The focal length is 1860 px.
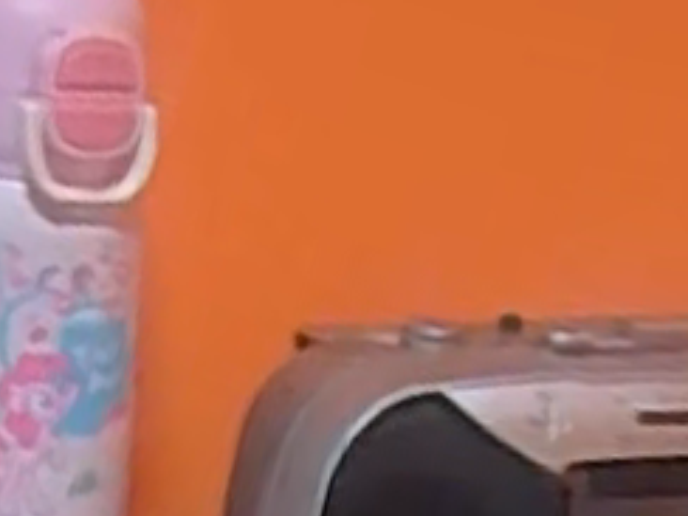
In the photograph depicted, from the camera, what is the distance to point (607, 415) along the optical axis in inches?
22.28

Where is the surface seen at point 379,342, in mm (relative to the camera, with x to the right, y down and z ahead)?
(12, 28, 609)

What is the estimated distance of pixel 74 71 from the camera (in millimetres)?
557

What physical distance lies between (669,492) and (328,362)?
0.385 feet

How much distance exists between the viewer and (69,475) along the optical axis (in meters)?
0.591

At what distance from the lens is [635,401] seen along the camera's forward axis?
56.9 cm

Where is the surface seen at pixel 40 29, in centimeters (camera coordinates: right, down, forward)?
(-9.1, -6.8, 56.1)

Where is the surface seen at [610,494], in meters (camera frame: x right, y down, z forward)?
(0.086, 0.076, 0.597)

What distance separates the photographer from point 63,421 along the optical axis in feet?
1.928

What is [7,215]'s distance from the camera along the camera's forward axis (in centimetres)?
58.0

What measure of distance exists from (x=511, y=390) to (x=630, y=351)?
0.142 feet

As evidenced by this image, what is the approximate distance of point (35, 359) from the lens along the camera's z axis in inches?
23.07

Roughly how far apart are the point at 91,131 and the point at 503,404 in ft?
0.494

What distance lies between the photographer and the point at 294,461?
60.7 cm

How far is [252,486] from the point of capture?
25.28 inches
